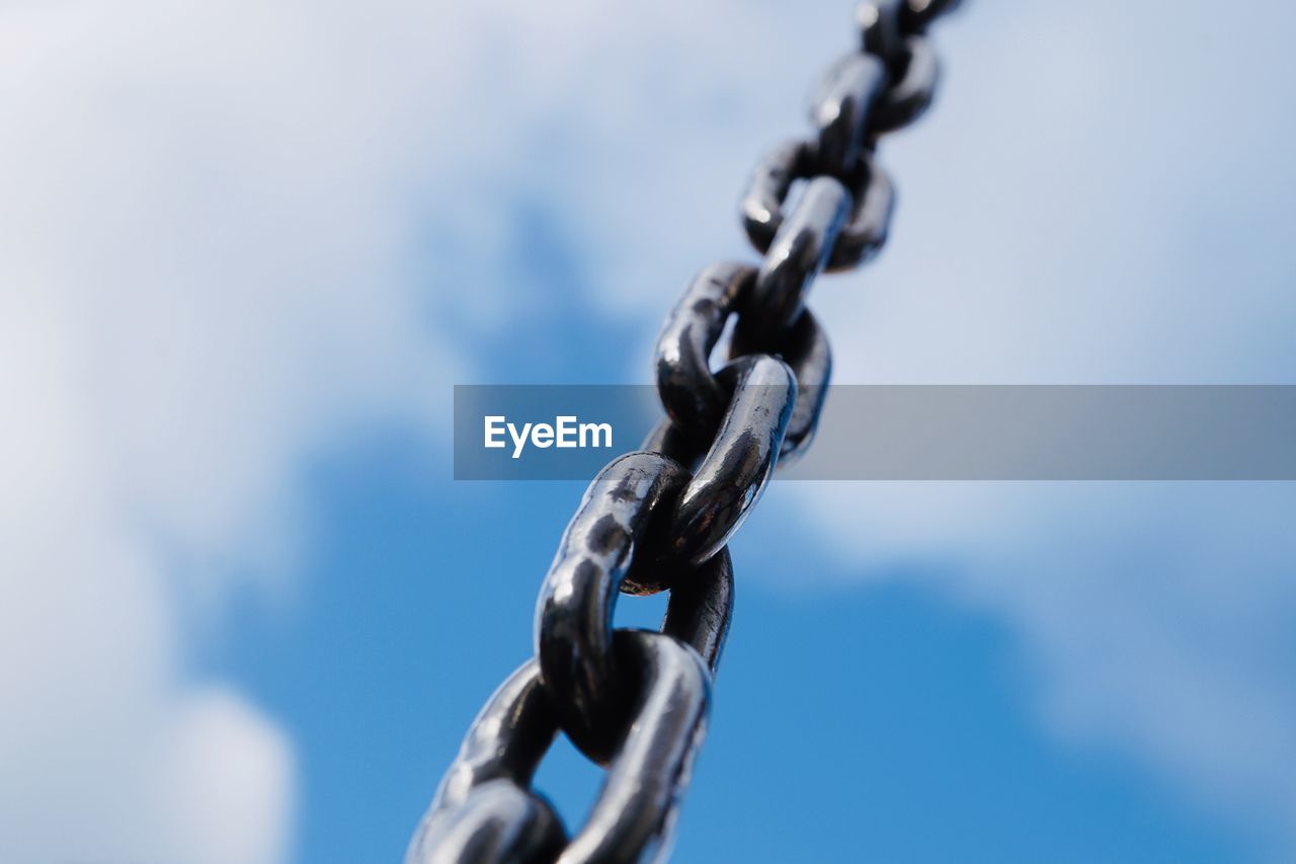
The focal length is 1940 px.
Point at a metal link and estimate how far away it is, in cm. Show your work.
Position in the image: (595, 596)
Edges: (572, 740), (632, 453)
Size in pixels = sqrt((632 - 572)**2 + (740 - 453)**2) = 293 px
True size ~ 4.0 cm
Depth = focal length * true size / size in pixels = 1940 * 4.0 / 293 = 26.5 cm
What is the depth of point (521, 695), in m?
0.262
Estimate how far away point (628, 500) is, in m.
0.282
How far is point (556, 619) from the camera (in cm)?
26.3
